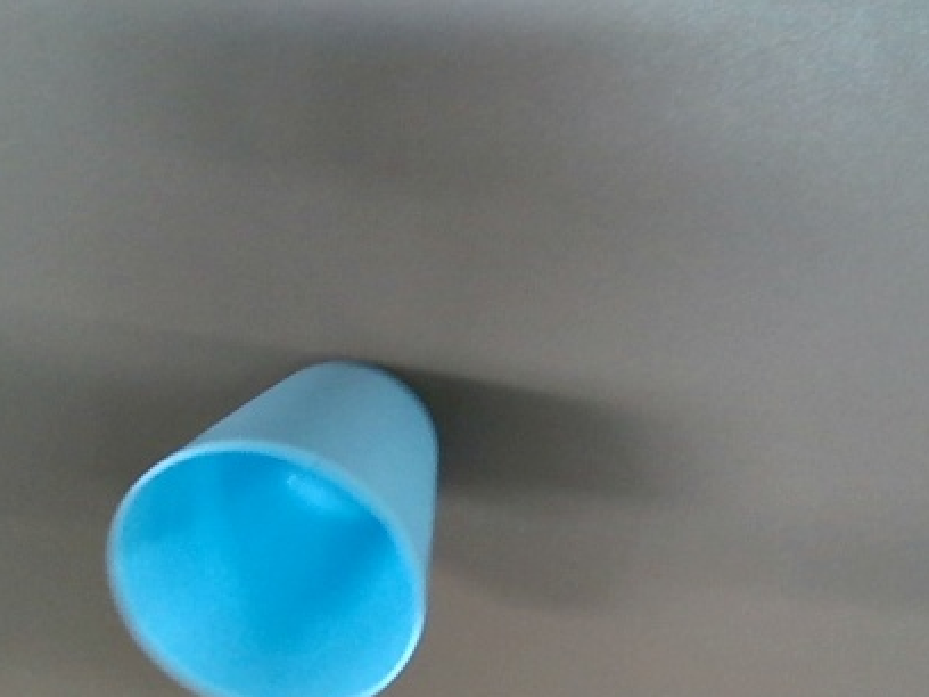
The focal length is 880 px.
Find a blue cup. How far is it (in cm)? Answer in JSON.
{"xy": [269, 547], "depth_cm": 27.4}
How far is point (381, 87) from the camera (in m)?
0.242
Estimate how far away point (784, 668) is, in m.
0.304
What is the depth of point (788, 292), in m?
0.250
